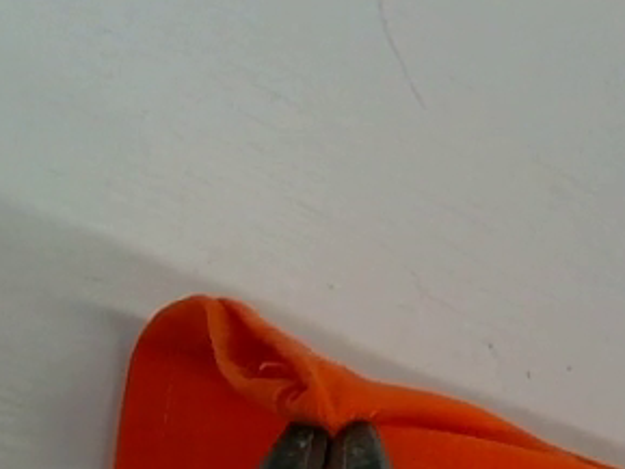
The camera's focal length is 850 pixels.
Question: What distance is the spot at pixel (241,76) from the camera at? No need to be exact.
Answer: 26 centimetres, roughly.

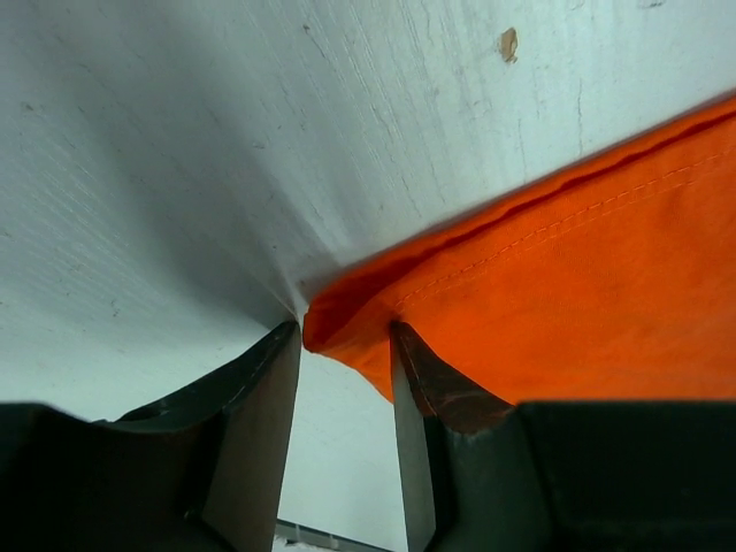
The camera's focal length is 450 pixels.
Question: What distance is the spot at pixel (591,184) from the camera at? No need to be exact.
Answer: 12 centimetres, roughly.

